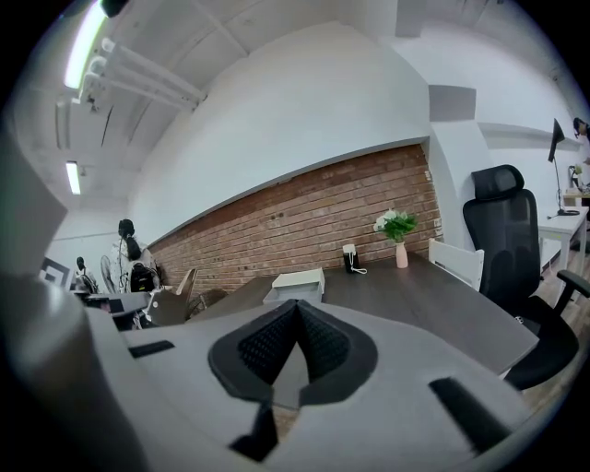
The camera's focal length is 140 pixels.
**In this picture, how far from the camera is pixel (241, 212)?**
About 44.2 inches.

**Give the depth of pixel (329, 186) relative to the camera.**
About 34.3 inches.

**What's the depth of pixel (219, 294) in this frame?**
About 46.2 inches.

